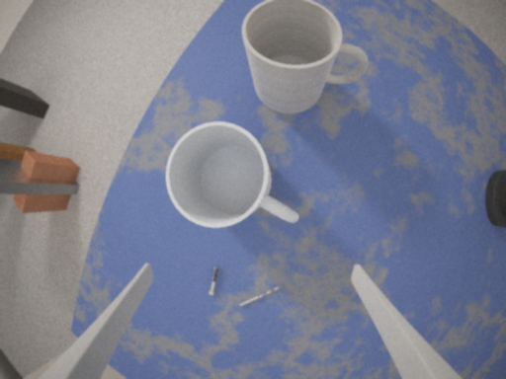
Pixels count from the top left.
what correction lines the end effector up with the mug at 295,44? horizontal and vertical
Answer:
About 4.9 centimetres right and 17.4 centimetres up.
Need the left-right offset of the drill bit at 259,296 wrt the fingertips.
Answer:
Probably 0.8 centimetres right.
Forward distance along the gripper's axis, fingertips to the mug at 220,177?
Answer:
About 16.4 centimetres.
